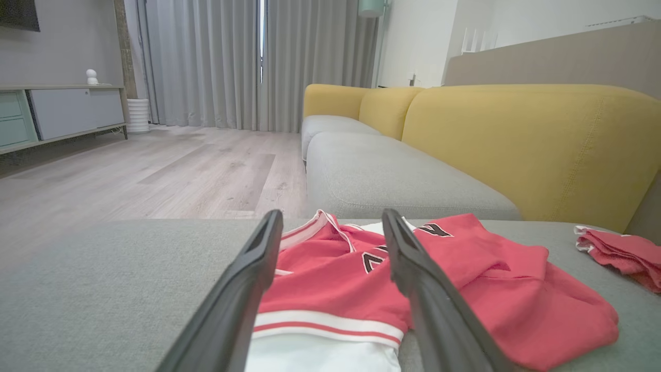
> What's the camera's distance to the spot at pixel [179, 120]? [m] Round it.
3.3 m.
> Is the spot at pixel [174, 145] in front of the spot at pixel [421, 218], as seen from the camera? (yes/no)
No.
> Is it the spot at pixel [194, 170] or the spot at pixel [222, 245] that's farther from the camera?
The spot at pixel [194, 170].
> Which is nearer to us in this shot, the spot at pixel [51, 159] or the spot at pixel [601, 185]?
The spot at pixel [601, 185].
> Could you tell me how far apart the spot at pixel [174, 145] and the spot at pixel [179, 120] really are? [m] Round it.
1.3 m.
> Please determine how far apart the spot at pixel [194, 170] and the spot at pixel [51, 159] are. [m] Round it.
1.1 m.
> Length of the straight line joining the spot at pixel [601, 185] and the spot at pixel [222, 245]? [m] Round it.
0.9 m.
